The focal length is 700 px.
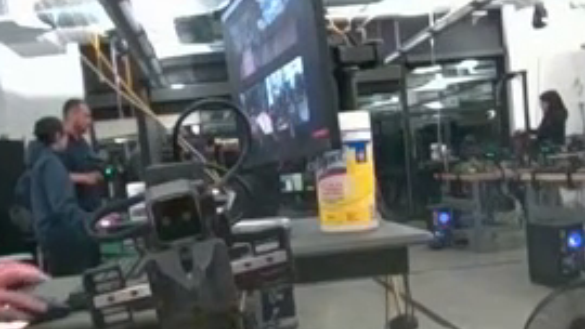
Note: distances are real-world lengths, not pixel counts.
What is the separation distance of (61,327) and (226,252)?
591 mm

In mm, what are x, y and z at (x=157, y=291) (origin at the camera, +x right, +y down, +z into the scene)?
(-117, 110, 596)

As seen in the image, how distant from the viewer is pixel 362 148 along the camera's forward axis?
4.011 feet

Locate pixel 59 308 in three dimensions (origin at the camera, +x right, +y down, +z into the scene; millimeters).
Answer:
(-384, 237, 1130)

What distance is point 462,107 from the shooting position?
5293mm

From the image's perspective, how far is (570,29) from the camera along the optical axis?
17.226 ft

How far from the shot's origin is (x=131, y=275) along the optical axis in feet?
2.039

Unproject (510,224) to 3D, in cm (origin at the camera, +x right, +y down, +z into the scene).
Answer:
(160.1, 45.0, 523.1)

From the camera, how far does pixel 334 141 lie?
1110 mm

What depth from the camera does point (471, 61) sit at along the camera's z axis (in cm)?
528.9

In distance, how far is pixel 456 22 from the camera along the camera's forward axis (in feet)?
17.361

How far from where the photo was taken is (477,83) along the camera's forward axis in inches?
207.94

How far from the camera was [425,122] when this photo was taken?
5.298 metres
